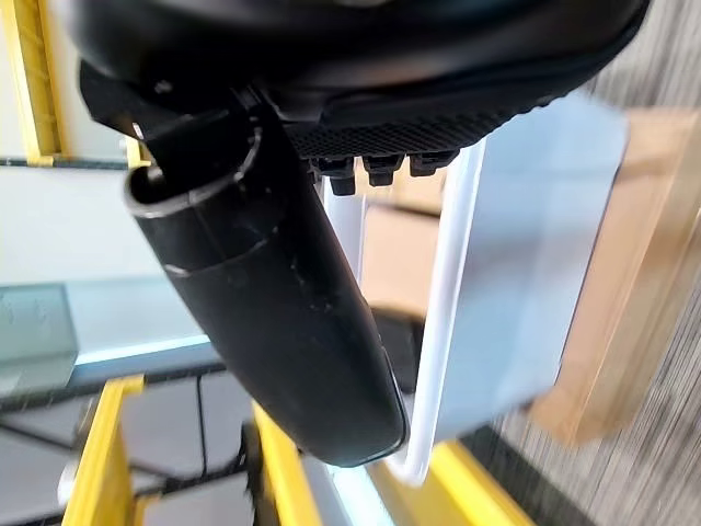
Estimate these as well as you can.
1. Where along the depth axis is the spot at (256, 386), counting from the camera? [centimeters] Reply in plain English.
The camera sees the spot at (256, 386) at a depth of 7.5 cm.
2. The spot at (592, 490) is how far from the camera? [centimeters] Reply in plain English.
The estimated depth of the spot at (592, 490) from the camera is 66.0 cm.
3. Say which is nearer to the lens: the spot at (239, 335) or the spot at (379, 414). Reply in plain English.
Of the spot at (239, 335) and the spot at (379, 414), the lower depth value goes to the spot at (239, 335).
